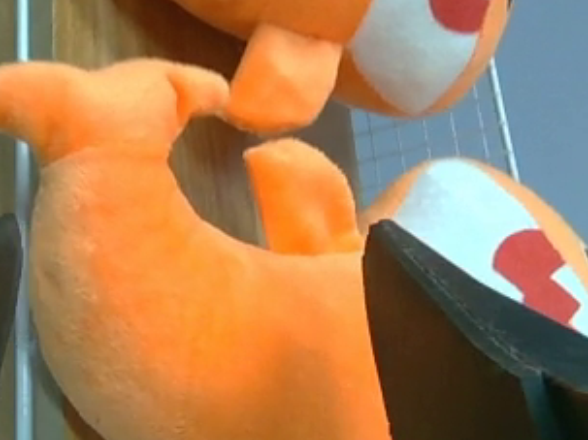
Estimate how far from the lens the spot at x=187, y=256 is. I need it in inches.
6.6 inches.
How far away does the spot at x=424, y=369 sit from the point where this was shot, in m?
0.109 meters.
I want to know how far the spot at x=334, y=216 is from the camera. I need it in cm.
20.2 centimeters.
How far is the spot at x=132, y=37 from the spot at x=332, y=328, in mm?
108 millimeters.
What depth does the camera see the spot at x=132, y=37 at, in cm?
22.5 centimeters.
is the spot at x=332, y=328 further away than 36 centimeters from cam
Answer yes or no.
No.
